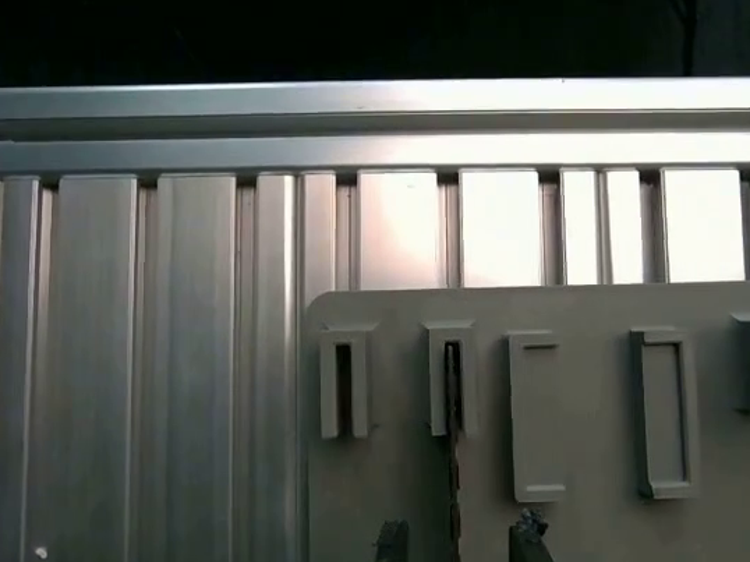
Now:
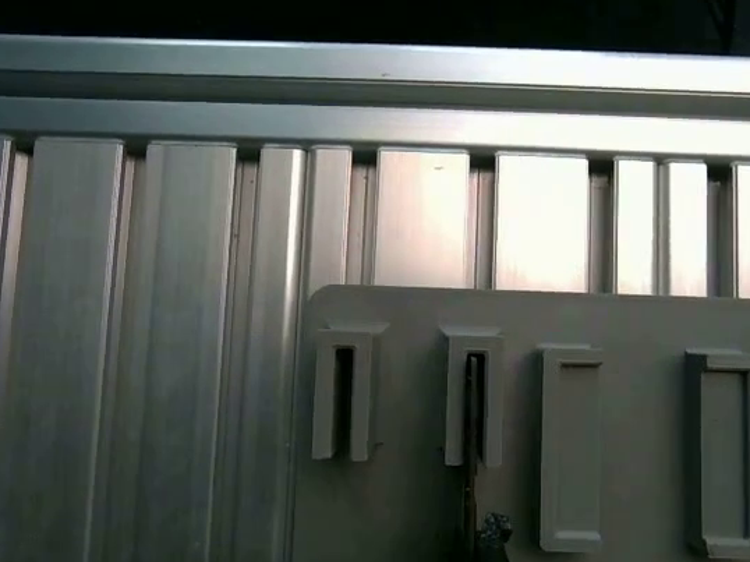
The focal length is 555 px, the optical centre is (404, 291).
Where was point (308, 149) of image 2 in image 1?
[298, 175]
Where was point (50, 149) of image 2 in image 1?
[73, 186]
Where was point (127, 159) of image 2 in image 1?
[140, 191]
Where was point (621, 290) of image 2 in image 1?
[571, 282]
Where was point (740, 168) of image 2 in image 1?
[667, 172]
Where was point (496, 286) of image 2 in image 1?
[465, 284]
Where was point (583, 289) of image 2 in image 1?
[539, 282]
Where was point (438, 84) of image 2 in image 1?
[407, 113]
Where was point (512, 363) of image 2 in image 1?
[483, 348]
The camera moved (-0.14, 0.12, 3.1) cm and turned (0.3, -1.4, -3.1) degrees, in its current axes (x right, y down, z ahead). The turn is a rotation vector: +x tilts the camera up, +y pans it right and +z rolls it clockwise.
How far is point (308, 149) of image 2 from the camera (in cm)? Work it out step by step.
In image 1: (298, 175)
Lens distortion: small
With the camera's turn undone = (298, 175) rotated by (-0.3, 1.4, 3.1) degrees = (318, 173)
Shift in y = 173 − 149 = 24 px
Pixels from centre = 173 − 291 = -118 px
Depth = (focal length × move down − pixels from centre × move ahead) / shift = (555 × 0.12 − (-118) × 3.1) / 24 = (66.6 − (-365.8)) / 24 = 432.4 / 24 = 18.0 cm
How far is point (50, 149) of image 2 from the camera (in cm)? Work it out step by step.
In image 1: (73, 186)
Lens distortion: small
With the camera's turn undone = (73, 186) rotated by (-0.3, 1.4, 3.1) degrees = (97, 173)
Shift in x = 97 − 50 = 47 px
Pixels from centre = 97 − 404 = -307 px
Depth = (focal length × move right − pixels from centre × move ahead) / shift = (555 × (-0.14) − (-307) × 3.1) / 47 = (-77.7 − (-951.7)) / 47 = 874 / 47 = 18.6 cm
